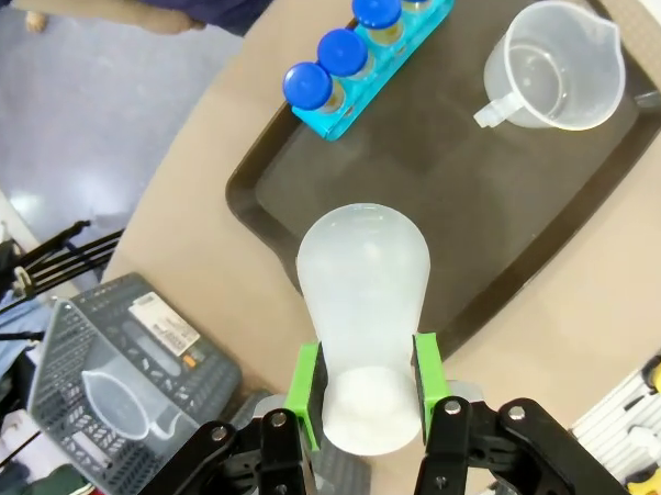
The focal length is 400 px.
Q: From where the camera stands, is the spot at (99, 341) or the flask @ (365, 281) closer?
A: the flask @ (365, 281)
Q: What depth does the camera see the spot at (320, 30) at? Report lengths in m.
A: 0.355 m
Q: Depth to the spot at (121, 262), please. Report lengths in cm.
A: 48.0 cm
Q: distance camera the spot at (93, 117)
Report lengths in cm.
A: 145.0 cm
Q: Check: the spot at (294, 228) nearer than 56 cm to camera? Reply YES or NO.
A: YES
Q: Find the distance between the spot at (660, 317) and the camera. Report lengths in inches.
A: 13.9 in
